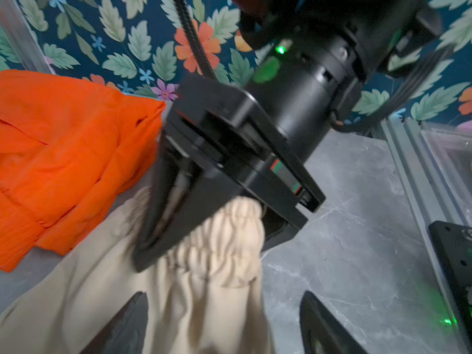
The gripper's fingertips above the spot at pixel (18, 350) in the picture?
Yes.

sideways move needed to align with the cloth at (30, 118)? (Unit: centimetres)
28.0 cm to the left or so.

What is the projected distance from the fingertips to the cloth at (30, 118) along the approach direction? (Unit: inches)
The cloth at (30, 118): 10.3 in.

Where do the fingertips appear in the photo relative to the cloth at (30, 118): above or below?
In the photo, the fingertips are below the cloth at (30, 118).

